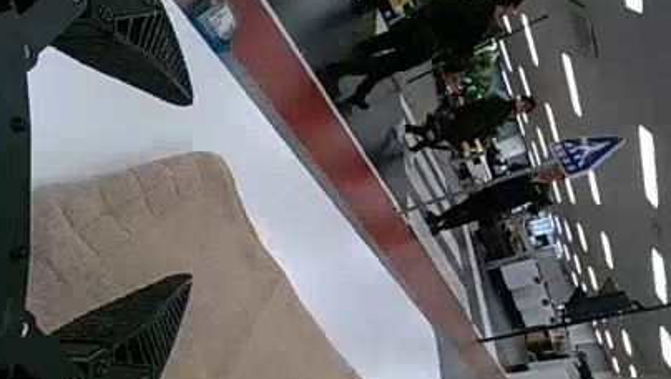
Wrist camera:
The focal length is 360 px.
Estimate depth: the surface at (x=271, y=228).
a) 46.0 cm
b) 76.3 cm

a)

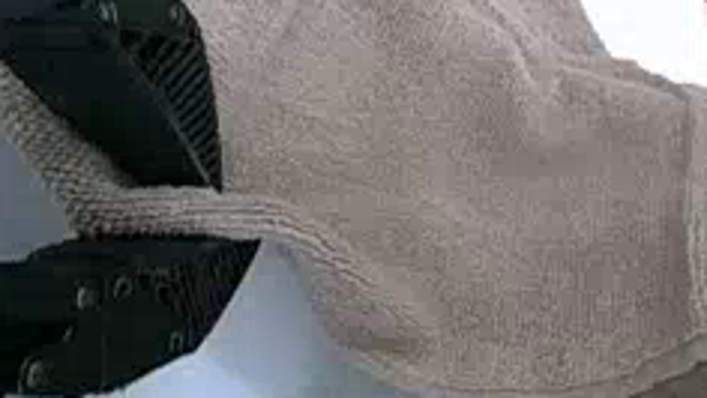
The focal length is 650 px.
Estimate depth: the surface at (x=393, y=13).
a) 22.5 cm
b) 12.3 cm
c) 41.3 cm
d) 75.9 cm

a)

